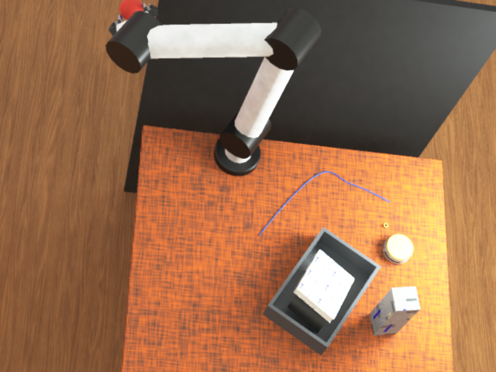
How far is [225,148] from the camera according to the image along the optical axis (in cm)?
311.0

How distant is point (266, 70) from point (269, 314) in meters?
0.703

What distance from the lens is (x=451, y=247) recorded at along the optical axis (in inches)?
161.36

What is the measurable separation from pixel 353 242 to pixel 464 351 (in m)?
0.985

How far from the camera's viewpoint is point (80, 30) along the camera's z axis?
166.00 inches

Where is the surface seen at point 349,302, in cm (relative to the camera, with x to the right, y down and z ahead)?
(29.1, 33.5, 308.9)

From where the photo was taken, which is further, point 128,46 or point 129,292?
point 129,292

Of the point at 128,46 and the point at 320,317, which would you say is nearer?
the point at 128,46

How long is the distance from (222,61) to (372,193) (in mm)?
605

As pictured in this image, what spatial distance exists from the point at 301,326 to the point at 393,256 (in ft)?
1.251

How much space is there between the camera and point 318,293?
9.728ft

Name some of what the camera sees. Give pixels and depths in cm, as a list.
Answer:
- box [394, 311]: 288.1 cm
- can [397, 249]: 315.7 cm

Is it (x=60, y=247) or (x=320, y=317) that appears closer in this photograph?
(x=320, y=317)

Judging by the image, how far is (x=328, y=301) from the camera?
2968 millimetres

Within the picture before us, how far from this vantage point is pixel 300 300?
2.986m

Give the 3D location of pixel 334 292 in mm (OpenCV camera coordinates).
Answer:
(241, 298, 3002)

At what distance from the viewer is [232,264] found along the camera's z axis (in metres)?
3.077

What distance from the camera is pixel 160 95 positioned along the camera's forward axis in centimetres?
332.9
